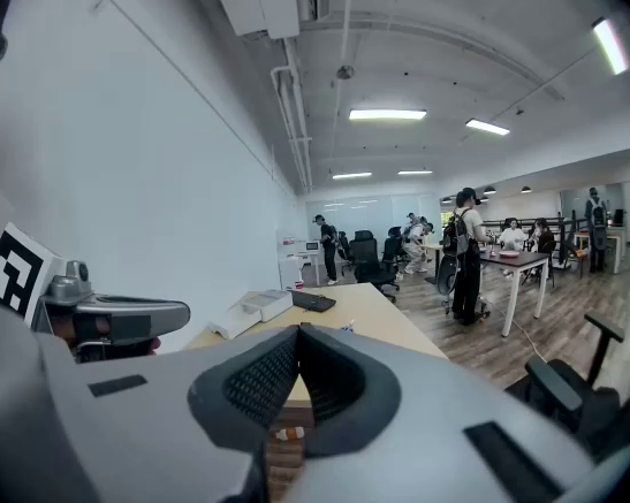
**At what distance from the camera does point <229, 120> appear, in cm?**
Estimated at 108.5 cm.

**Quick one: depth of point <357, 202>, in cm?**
The depth is 520.2 cm.

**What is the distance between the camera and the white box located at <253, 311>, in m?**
About 0.863 m from the camera.

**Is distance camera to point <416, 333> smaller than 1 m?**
yes

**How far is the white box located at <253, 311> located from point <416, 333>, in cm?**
Roughly 76.3 cm.

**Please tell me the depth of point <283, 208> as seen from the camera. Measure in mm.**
Its depth is about 3221 mm.

